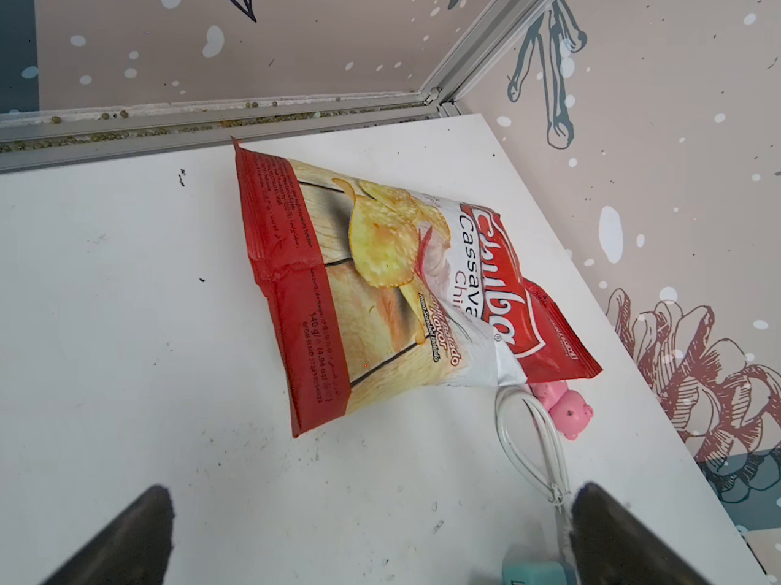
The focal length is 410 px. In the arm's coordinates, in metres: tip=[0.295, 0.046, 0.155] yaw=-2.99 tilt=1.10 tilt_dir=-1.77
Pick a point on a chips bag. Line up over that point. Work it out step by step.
Chips bag: at (402, 298)
Spot straight below the gripper: (192, 519)
Gap right in the image ≈ 0.087 m
Gap up in the image ≈ 0.109 m
Image right, in the arm's axes = (cos(yaw), sin(yaw)) = (cos(-2.99), sin(-2.99)) = (-0.989, -0.151)
Image up, in the arm's axes = (-sin(yaw), cos(yaw)) = (0.151, -0.989)
Move = gap right × image right + gap up × image up = 0.087 × (-0.989, -0.151) + 0.109 × (0.151, -0.989) = (-0.070, -0.121) m
Target = tip + move = (0.295, 0.046) + (-0.070, -0.121) = (0.225, -0.075) m
Length of the move = √((-0.070)² + (-0.121)²) = 0.140 m
Lined up before the move (within 0.02 m)? 0.140 ≥ 0.02, so no
